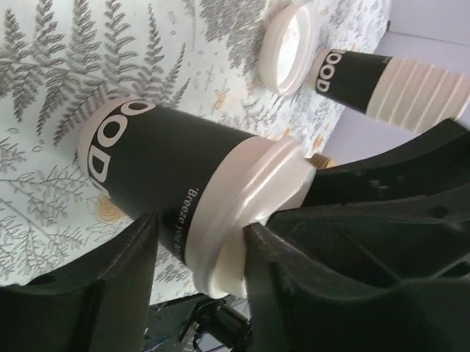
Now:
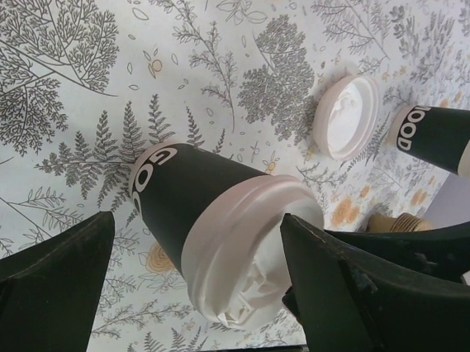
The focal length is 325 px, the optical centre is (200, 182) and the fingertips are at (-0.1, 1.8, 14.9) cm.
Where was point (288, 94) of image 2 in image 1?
[244, 13]
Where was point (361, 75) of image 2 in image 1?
[303, 5]
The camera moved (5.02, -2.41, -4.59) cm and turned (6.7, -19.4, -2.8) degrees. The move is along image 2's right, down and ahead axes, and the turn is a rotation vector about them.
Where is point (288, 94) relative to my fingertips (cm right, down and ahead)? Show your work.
In image 1: (244, 13)
Lens distortion: small
Corrected for the turn = (244, 13) rotated by (-6.7, 19.4, 2.8) degrees = (369, 48)
Disparity in x = 369 - 288 = 81 px
Pixels from centre = 369 - 200 = 169 px
Depth = (focal length * move right - pixels from centre * move ahead) / disparity = (325 * 5.02 - 169 * (-4.59)) / 81 = (1631.5 - (-775.71)) / 81 = 2407.21 / 81 = 29.7 cm
Right of the camera = (x - centre x) * depth / focal length = (288 - 200) * 29.7 / 325 = 8.0 cm
Down from the camera = (y - centre y) * depth / focal length = (94 - 182) * 29.7 / 325 = -8.0 cm
Offset = (right, down, depth) - fingertips = (8.0, -8.0, 29.7) - (-0.1, 1.8, 14.9) = (8.1, -9.8, 14.8) cm
If I closed now, would that point be between the fingertips? no
